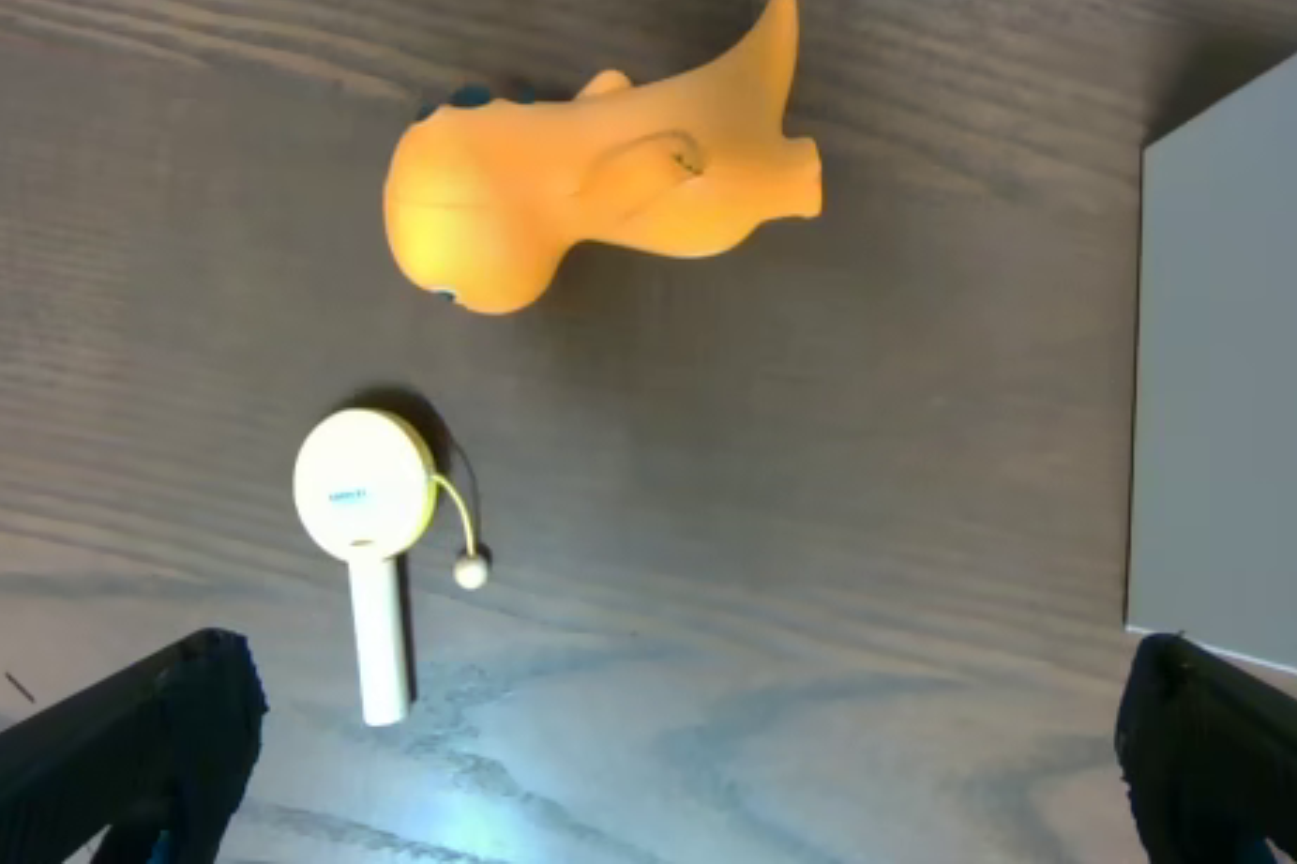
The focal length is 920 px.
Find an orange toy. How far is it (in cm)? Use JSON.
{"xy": [654, 170], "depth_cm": 26.3}
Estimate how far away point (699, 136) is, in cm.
27.8
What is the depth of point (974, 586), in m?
0.330
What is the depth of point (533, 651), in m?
0.313
